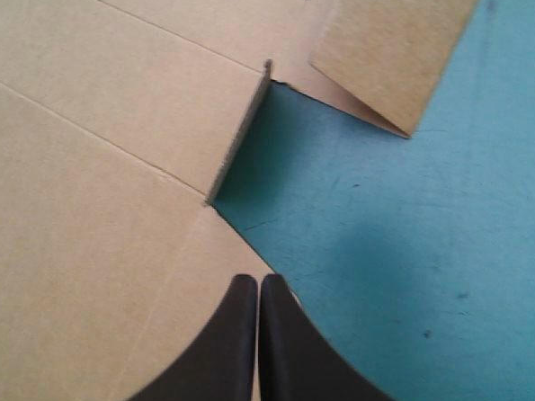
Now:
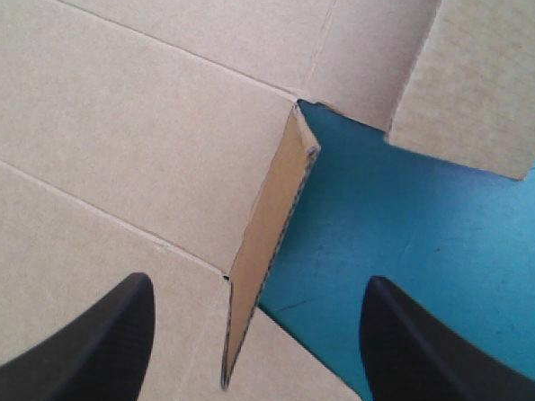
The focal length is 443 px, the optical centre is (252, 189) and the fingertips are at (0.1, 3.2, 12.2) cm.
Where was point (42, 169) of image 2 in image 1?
[84, 119]
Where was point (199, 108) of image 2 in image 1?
[203, 82]
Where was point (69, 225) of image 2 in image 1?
[96, 160]
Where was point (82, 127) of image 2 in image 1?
[119, 91]
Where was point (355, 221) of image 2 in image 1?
[302, 164]
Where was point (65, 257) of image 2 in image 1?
[88, 185]
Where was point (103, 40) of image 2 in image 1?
[144, 36]
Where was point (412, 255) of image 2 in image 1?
[339, 189]
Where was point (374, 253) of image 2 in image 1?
[313, 186]
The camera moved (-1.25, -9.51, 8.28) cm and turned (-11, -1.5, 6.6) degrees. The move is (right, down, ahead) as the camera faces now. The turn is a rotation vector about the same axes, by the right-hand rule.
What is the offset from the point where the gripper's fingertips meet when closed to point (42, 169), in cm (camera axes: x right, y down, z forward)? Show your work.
Match in image 1: (84, 119)
Lens distortion: small
With the camera's turn undone = (84, 119) rotated by (11, 1.5, -6.6) degrees = (78, 50)
Shift in y = 50 − 169 = -119 px
Pixels from centre = 50 − 189 = -139 px
Depth = (focal length × move down − pixels from centre × move ahead) / shift = (443 × (-9.51) − (-139) × 8.28) / (-119) = (-4212.93 − (-1150.92)) / (-119) = -3062.01 / (-119) = 25.7 cm
Right of the camera ≈ -12.0 cm
Down from the camera ≈ -1.2 cm
Offset = (right, down, depth) − fingertips = (-12.0, -1.2, 25.7) − (0.1, 3.2, 12.2) = (-12.1, -4.4, 13.5) cm
Between the fingers? no
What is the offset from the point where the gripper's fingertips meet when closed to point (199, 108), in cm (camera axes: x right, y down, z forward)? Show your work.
Match in image 1: (203, 82)
Lens distortion: small
With the camera's turn undone = (203, 82) rotated by (11, 1.5, -6.6) degrees = (194, -7)
Shift in y = -7 − 108 = -115 px
Pixels from centre = -7 − 189 = -196 px
Depth = (focal length × move down − pixels from centre × move ahead) / shift = (443 × (-9.51) − (-196) × 8.28) / (-115) = (-4212.93 − (-1622.88)) / (-115) = -2590.05 / (-115) = 22.5 cm
Right of the camera = (x − centre x) × depth / focal length = (199 − 252) × 22.5 / 443 = -2.7 cm
Down from the camera = (y − centre y) × depth / focal length = (108 − 189) × 22.5 / 443 = -4.1 cm
Offset = (right, down, depth) − fingertips = (-2.7, -4.1, 22.5) − (0.1, 3.2, 12.2) = (-2.8, -7.3, 10.3) cm
Between the fingers? no
